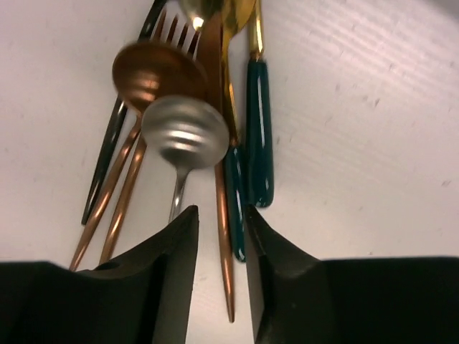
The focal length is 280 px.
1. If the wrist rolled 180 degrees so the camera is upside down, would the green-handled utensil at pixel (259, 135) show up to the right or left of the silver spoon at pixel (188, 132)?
left
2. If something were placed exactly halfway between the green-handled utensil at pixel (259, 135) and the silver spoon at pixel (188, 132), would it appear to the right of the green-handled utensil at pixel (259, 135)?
no
